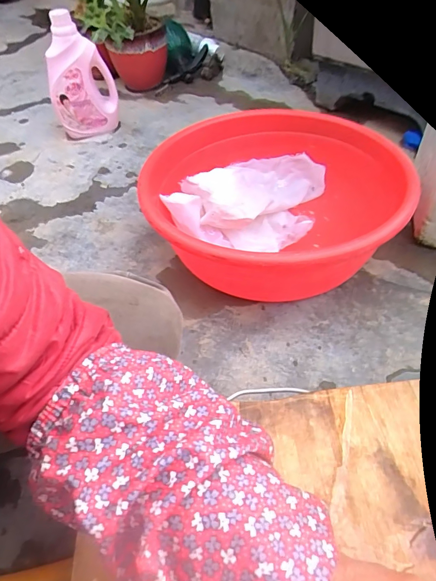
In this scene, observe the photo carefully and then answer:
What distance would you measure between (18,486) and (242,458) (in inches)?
16.54

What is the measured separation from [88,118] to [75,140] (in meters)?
0.079

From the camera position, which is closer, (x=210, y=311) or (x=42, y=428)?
(x=42, y=428)

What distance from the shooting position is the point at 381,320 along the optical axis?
64.2 centimetres

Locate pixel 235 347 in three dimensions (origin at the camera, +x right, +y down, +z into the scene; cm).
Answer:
(2.9, 9.3, 63.5)

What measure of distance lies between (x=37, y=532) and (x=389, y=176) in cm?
73.6

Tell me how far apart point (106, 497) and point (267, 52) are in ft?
4.151

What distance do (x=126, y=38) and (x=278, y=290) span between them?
3.316 feet

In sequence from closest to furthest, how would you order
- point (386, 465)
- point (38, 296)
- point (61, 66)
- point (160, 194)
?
point (38, 296), point (386, 465), point (160, 194), point (61, 66)

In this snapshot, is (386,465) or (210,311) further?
(210,311)

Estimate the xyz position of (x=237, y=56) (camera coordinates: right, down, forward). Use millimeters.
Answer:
(62, -757, 1256)

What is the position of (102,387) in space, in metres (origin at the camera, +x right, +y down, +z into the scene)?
(-0.073, 0.061, 0.245)

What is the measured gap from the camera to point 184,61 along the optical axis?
1327mm

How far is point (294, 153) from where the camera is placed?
0.786 meters

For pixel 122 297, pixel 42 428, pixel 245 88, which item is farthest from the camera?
pixel 245 88

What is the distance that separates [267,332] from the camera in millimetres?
649

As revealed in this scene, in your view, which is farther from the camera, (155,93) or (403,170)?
(155,93)

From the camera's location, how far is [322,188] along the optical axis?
0.752 m

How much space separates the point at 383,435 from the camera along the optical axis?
41.8 cm

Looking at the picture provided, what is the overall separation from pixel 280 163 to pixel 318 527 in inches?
26.67

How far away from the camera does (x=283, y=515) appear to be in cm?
23.0

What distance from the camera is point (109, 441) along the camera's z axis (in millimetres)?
230

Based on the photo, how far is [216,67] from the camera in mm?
1260
